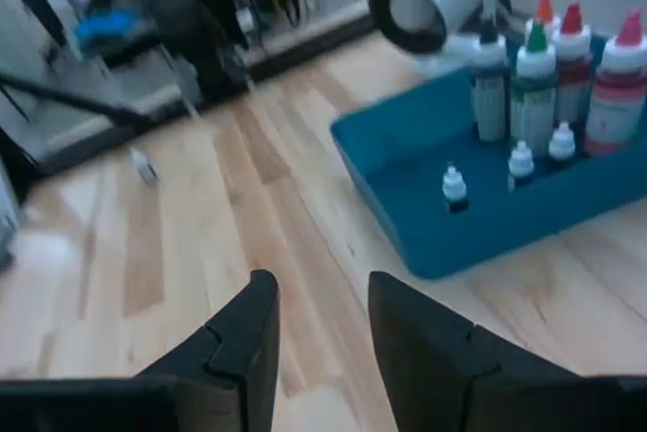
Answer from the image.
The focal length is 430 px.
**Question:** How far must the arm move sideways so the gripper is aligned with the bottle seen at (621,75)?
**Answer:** right by 23.7 centimeters

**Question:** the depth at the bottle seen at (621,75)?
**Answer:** roughly 30.8 centimeters

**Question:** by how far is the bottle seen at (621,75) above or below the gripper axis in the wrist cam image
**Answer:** up by 4.2 centimeters

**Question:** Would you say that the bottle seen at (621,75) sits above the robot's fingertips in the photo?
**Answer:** yes

